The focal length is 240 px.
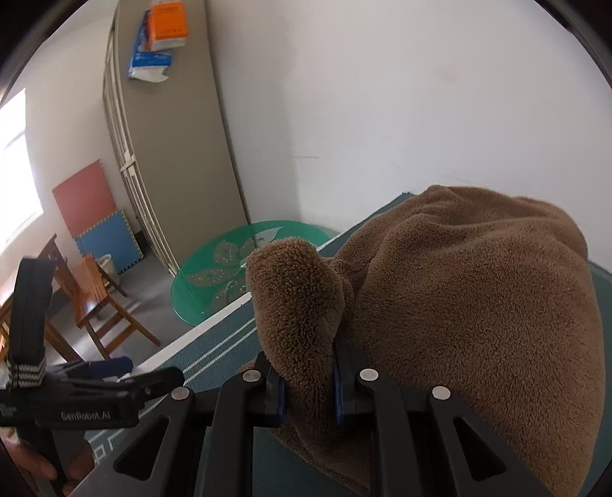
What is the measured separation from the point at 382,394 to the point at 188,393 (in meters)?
0.066

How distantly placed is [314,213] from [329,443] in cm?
76.5

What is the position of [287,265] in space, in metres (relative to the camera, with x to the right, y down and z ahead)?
(-0.008, 0.001, 0.084)

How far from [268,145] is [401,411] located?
33.75 inches

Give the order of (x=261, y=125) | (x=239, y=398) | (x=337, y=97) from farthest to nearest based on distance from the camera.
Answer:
(x=261, y=125), (x=337, y=97), (x=239, y=398)

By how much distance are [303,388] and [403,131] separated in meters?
0.558

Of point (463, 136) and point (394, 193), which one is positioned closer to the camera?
point (463, 136)

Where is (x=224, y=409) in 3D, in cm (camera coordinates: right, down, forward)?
(-2.5, 4.4, 5.8)

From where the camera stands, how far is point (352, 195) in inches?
26.05

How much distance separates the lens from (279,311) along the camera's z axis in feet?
0.267

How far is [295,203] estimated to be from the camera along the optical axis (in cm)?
83.6

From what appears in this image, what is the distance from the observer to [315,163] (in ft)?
2.218

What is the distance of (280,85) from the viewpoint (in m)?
0.575

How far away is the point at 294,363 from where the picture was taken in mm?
78

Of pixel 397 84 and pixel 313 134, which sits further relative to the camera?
pixel 313 134

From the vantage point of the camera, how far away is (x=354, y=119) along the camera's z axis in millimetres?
514

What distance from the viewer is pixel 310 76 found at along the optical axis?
1.646 feet
